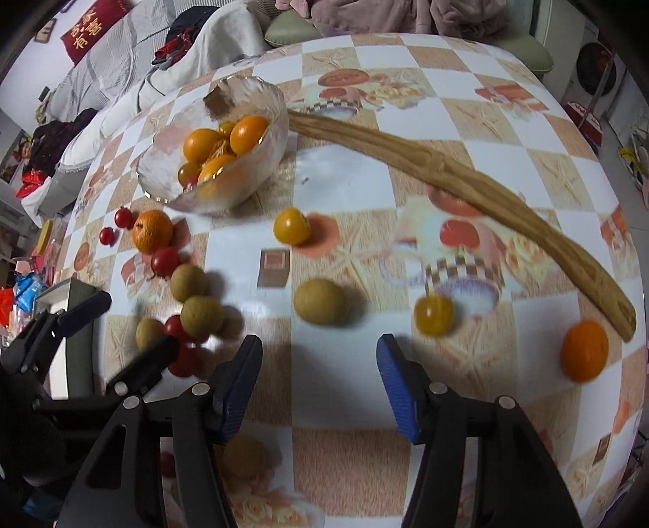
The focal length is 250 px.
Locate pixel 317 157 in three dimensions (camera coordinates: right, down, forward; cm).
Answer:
(-0.1, -8.9, 17.0)

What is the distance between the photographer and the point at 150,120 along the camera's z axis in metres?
0.267

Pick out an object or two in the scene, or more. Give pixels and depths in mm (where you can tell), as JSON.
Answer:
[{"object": "small orange fruit", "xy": [583, 351]}, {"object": "long curved wooden stick", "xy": [446, 175], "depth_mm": 135}]

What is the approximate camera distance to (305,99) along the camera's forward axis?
19.7 centimetres

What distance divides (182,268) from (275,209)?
0.073 metres

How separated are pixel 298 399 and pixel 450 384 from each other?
8.4 centimetres

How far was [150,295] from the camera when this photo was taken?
0.557 feet

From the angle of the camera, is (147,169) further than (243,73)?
No

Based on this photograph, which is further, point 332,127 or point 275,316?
point 332,127

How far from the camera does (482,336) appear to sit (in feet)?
0.373

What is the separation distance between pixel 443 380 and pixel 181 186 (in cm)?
22.9

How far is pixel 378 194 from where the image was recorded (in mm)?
151

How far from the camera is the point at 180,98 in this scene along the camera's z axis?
25.6cm

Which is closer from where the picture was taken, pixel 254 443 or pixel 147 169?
pixel 254 443

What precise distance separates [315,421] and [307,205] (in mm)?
132

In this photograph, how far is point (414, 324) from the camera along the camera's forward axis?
125 millimetres

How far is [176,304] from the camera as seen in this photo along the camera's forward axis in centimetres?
16.1

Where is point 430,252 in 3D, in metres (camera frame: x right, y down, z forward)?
(0.064, -0.014, 0.133)
